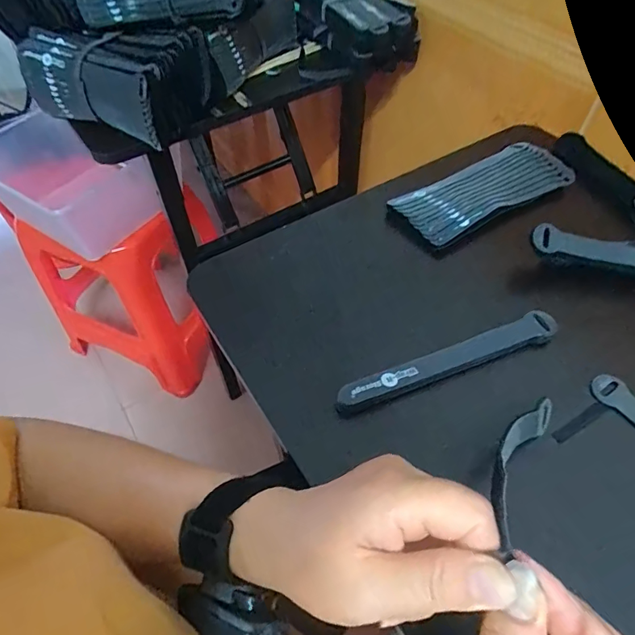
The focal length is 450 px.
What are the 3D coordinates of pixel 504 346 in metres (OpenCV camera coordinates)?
(0.156, 0.024, 0.373)

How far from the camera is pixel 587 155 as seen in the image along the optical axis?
0.540 m

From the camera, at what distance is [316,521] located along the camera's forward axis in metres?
0.220

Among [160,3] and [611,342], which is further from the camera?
[160,3]

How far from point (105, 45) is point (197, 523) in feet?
1.828

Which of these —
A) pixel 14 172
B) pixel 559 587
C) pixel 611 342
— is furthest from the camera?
pixel 14 172

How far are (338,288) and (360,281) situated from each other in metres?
0.026

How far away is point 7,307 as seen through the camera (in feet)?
4.464

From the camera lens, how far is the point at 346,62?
64.2cm

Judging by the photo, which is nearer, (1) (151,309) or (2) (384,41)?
(2) (384,41)

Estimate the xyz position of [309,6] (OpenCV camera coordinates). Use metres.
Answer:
(-0.012, -0.476, 0.684)

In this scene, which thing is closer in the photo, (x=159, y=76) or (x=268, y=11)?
(x=159, y=76)

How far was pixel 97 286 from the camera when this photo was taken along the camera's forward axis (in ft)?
4.104

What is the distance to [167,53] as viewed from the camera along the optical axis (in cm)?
51.5

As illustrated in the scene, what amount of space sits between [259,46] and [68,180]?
0.591 m

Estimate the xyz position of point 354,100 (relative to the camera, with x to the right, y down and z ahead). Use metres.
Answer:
(0.058, -0.338, 0.696)

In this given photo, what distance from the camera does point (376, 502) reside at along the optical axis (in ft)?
0.670

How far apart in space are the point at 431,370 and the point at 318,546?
18.9 centimetres

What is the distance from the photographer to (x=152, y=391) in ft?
3.760

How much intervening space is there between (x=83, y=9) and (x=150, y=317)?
0.605 metres

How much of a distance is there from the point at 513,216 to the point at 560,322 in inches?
5.10

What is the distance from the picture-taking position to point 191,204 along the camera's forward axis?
887 millimetres

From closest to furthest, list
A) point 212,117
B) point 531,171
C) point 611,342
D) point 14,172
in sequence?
1. point 611,342
2. point 531,171
3. point 212,117
4. point 14,172
